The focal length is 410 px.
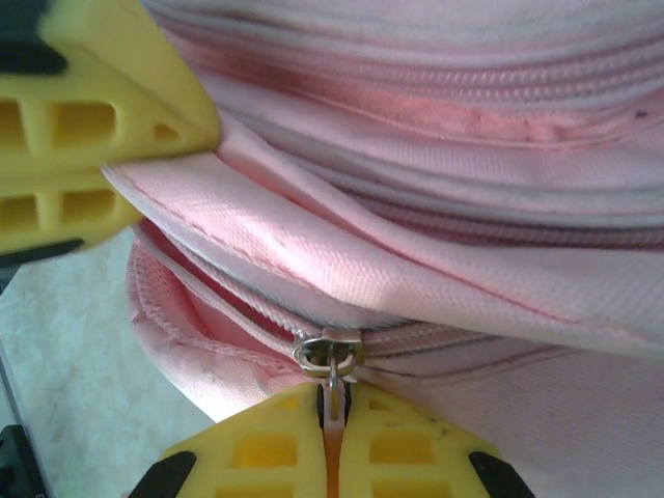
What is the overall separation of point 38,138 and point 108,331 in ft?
1.035

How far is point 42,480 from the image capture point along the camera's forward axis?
1.054 ft

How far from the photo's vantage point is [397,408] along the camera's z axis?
7.8cm

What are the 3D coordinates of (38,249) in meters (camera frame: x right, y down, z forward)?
(-0.060, -0.001, 0.082)

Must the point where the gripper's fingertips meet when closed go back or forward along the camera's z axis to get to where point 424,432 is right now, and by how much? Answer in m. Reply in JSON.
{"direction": "back", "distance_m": 0.024}

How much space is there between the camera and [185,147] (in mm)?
82

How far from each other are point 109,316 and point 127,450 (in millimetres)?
110

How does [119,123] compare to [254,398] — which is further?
[254,398]

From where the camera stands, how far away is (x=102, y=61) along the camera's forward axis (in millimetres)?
62

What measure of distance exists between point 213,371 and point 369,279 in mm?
65

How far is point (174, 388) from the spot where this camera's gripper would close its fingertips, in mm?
227

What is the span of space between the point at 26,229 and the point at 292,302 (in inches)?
2.07

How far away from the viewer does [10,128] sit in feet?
0.208

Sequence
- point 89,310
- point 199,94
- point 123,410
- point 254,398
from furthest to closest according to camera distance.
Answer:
point 89,310 > point 123,410 > point 254,398 > point 199,94

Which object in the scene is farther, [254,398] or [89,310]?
[89,310]

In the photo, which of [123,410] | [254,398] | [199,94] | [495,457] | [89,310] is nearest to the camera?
[495,457]

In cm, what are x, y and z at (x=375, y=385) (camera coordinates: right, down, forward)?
(0.9, 2.8, 8.7)

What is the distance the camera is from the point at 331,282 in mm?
77

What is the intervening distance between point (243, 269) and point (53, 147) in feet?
0.129

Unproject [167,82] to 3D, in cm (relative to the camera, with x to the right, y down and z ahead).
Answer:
(-3.0, -3.1, 7.4)

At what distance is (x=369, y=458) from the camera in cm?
6.5

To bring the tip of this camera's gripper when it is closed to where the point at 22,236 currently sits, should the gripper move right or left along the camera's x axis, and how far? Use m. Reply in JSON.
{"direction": "left", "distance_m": 0.059}

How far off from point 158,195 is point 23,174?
0.022m

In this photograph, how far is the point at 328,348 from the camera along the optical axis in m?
0.086

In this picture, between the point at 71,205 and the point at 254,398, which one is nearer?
the point at 71,205

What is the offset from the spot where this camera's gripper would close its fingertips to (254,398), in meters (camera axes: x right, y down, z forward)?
(-0.021, 0.004, 0.016)

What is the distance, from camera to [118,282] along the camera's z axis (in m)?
0.348
